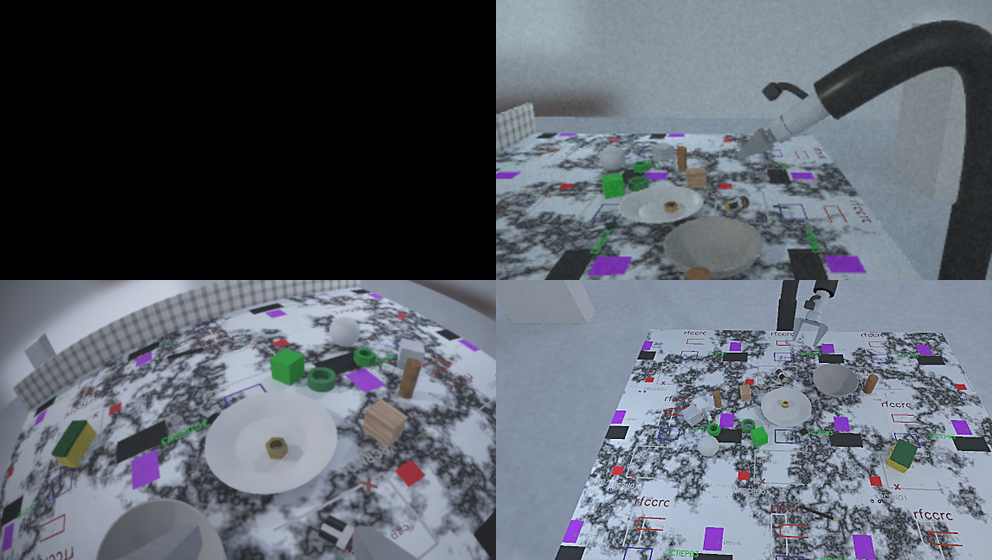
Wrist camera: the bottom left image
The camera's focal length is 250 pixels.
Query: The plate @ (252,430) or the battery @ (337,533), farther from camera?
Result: The plate is further away.
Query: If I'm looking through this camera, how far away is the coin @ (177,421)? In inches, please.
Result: It's about 16 inches away.
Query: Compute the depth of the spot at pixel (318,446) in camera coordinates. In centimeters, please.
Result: Estimated at 31 centimeters.
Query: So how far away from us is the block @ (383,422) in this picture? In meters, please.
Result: 0.28 meters from the camera.
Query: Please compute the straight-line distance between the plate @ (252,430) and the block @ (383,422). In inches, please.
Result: roughly 7 inches
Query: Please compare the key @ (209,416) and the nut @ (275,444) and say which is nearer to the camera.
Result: The closer one is the nut.
